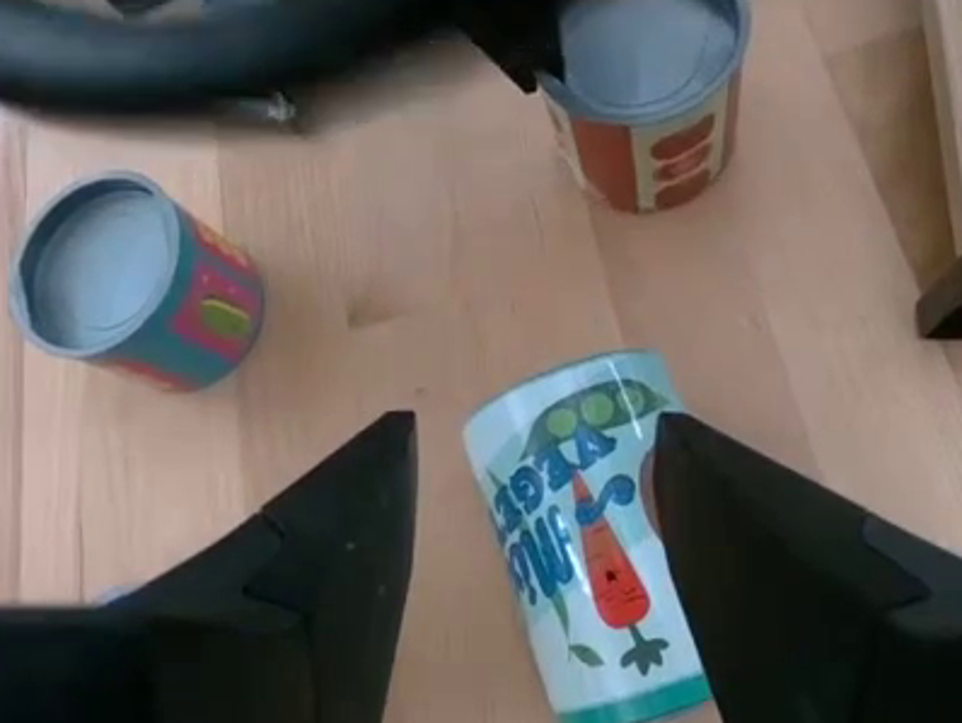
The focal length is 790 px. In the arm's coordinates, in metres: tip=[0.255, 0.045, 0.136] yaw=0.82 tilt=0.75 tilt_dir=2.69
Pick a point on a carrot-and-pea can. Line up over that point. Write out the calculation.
Carrot-and-pea can: at (583, 542)
Spot straight below the gripper: (609, 522)
Error right in the picture ≈ -0.007 m
Error up in the picture ≈ -0.005 m
Picture right, in the arm's axes = (cos(yaw), sin(yaw)) = (cos(0.82), sin(0.82)) = (0.682, 0.731)
Picture up, in the arm's axes = (-sin(yaw), cos(yaw)) = (-0.731, 0.682)
Move = error right × picture right + error up × picture up = -0.007 × (0.682, 0.731) + (-0.005) × (-0.731, 0.682) = (-0.001, -0.009) m
Target = tip + move = (0.255, 0.045) + (-0.001, -0.009) = (0.254, 0.036) m
Distance to move = √((-0.001)² + (-0.009)²) = 0.009 m
Lined up to begin with (within 0.02 m)? 0.009 < 0.02, so yes
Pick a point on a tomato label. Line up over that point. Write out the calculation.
Tomato label: at (644, 119)
Spot straight below the gripper: (609, 522)
Error right in the picture ≈ 0.015 m
Error up in the picture ≈ 0.108 m
Picture right, in the arm's axes = (cos(yaw), sin(yaw)) = (cos(0.82), sin(0.82)) = (0.682, 0.731)
Picture up, in the arm's axes = (-sin(yaw), cos(yaw)) = (-0.731, 0.682)
Move = error right × picture right + error up × picture up = 0.015 × (0.682, 0.731) + 0.108 × (-0.731, 0.682) = (-0.069, 0.085) m
Target = tip + move = (0.255, 0.045) + (-0.069, 0.085) = (0.186, 0.130) m
Distance to move = √((-0.069)² + 0.085²) = 0.109 m
Lined up to begin with (within 0.02 m)? 0.109 ≥ 0.02, so no
